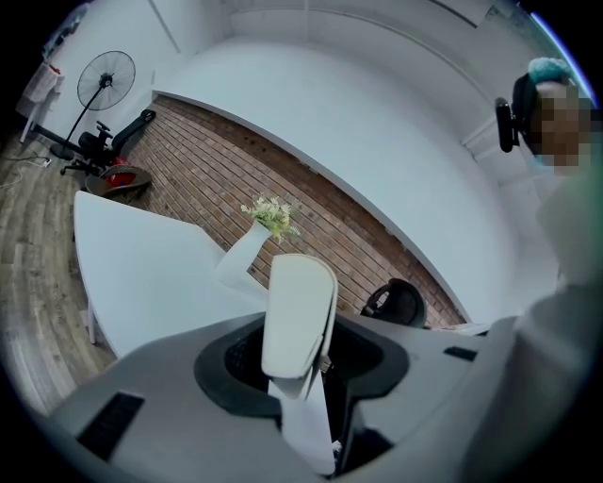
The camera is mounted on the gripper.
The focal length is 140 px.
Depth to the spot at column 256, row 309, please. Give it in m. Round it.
~0.45 m

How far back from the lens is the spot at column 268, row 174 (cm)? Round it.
~86 cm

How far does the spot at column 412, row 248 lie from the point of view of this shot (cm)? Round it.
~75 cm

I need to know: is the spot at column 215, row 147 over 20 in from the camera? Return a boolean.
true

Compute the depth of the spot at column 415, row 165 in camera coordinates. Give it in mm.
~745 mm

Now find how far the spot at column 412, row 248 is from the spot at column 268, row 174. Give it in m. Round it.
~1.02 m

